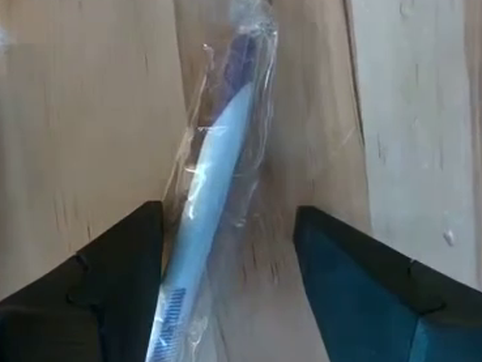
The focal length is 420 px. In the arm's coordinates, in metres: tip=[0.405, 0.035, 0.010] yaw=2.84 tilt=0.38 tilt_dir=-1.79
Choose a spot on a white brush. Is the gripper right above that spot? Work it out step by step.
White brush: at (209, 186)
Going straight down, the gripper lands at: (232, 230)
Error right in the picture ≈ -0.006 m
Error up in the picture ≈ 0.012 m
Picture right, in the arm's axes = (cos(yaw), sin(yaw)) = (cos(2.84), sin(2.84)) = (-0.955, 0.297)
Picture up, in the arm's axes = (-sin(yaw), cos(yaw)) = (-0.297, -0.955)
Move = error right * picture right + error up * picture up = -0.006 * (-0.955, 0.297) + 0.012 * (-0.297, -0.955) = (0.002, -0.013) m
Target = tip + move = (0.405, 0.035) + (0.002, -0.013) = (0.407, 0.022) m
Distance to move = sqrt(0.002^2 + (-0.013)^2) = 0.013 m
Lined up (within 0.02 m)? 0.013 < 0.02, so yes
